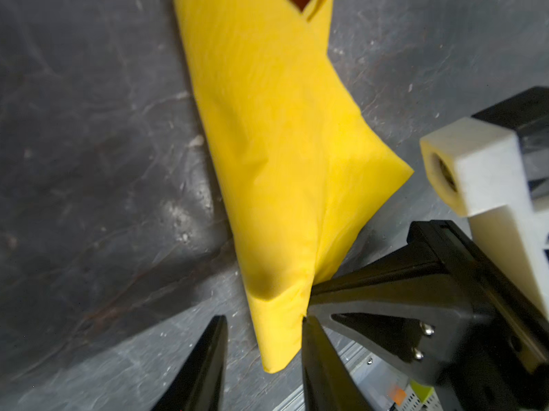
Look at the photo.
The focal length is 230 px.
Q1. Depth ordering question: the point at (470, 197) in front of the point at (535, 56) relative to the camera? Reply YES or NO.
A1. YES

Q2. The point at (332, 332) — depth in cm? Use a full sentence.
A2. In camera coordinates, the point at (332, 332) has a depth of 21.2 cm.

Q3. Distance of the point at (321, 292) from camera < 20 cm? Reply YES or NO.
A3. YES

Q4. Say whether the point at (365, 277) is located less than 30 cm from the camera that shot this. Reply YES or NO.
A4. YES

